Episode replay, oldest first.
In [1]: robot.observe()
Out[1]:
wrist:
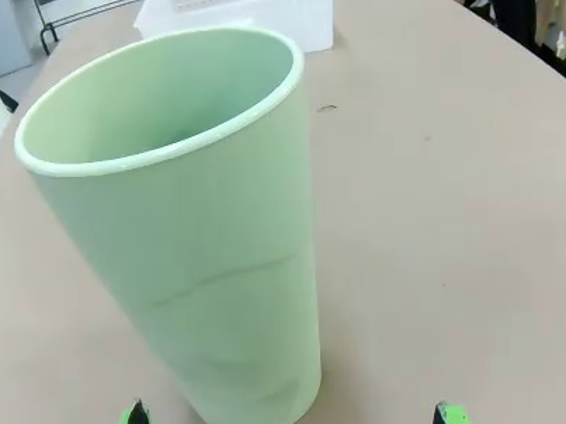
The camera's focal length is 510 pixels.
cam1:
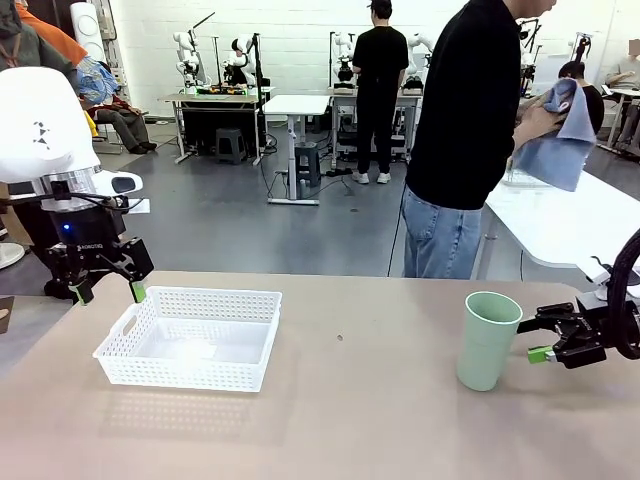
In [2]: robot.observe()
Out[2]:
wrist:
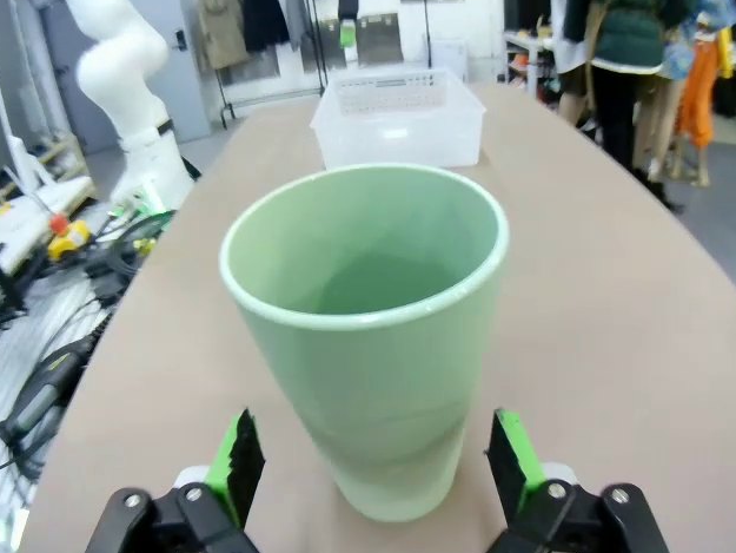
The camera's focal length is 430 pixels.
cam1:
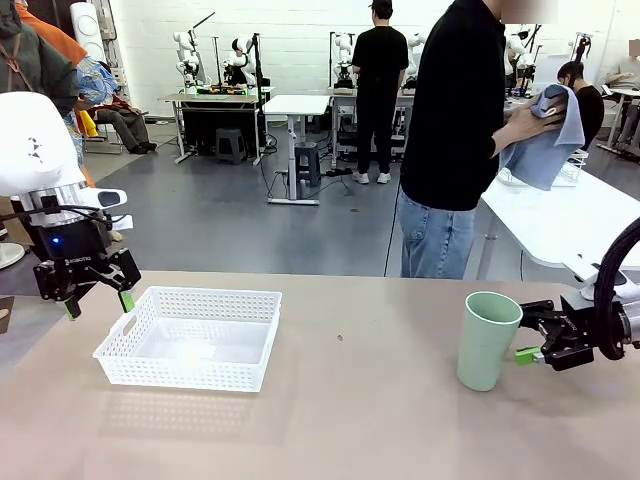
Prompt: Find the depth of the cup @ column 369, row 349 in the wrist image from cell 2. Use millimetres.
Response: 98 mm

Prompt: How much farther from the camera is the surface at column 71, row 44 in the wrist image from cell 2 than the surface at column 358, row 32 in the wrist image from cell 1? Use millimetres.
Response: 2448 mm

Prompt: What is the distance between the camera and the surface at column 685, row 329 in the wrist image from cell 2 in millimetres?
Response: 269 mm

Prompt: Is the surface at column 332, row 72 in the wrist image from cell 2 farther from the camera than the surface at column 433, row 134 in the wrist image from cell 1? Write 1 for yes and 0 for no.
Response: 1

